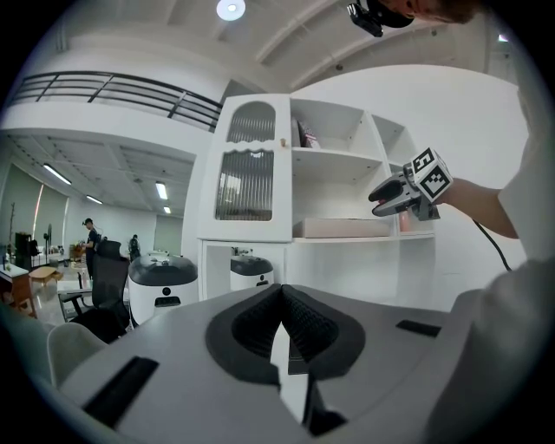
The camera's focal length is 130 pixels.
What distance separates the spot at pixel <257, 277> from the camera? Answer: 113.4 centimetres.
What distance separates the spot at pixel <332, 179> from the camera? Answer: 61.7 centimetres.
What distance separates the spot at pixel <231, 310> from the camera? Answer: 6.6 centimetres.
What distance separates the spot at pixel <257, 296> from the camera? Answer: 8.6 centimetres.
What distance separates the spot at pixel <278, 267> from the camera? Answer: 142.1 centimetres.
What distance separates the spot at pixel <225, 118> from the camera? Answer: 43.5 centimetres.
